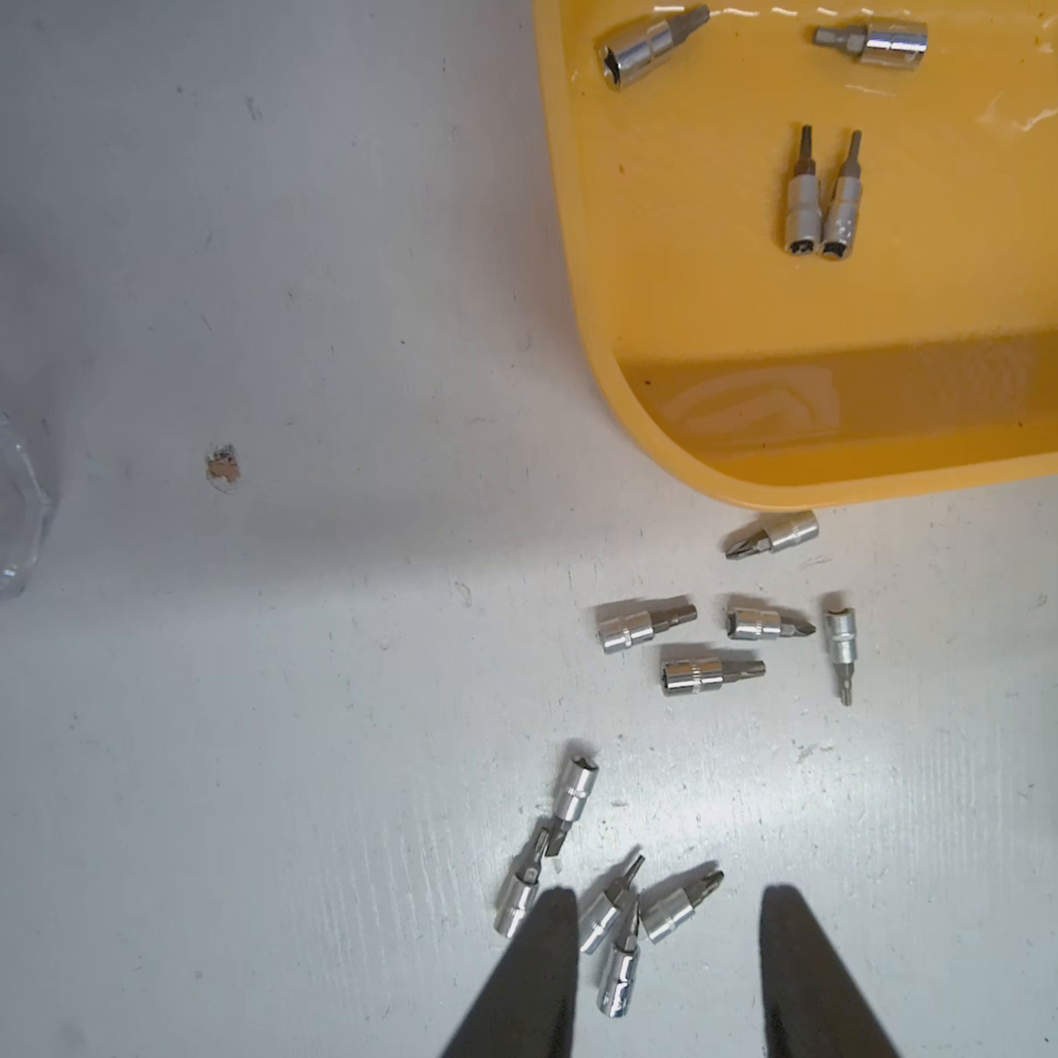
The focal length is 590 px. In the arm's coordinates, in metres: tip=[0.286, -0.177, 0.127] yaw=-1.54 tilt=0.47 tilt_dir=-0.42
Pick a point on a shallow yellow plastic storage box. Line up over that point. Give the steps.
Shallow yellow plastic storage box: pixel (945, 361)
Going straight down, the gripper lands at: (544, 688)
Gap right in the image ~ 0.150 m
Gap up in the image ~ 0.108 m
Image right, in the arm's axes = (cos(yaw), sin(yaw)) = (cos(-1.54), sin(-1.54)) = (0.031, -1.000)
Image up, in the arm's axes = (-sin(yaw), cos(yaw)) = (1.000, 0.031)
Move = gap right * image right + gap up * image up = 0.150 * (0.031, -1.000) + 0.108 * (1.000, 0.031) = (0.113, -0.147) m
New position = tip + move = (0.286, -0.177) + (0.113, -0.147) = (0.399, -0.324) m
Length of the move = sqrt(0.113**2 + (-0.147)**2) = 0.185 m
Lined up already (within 0.02 m)? 0.185 >= 0.02, so no
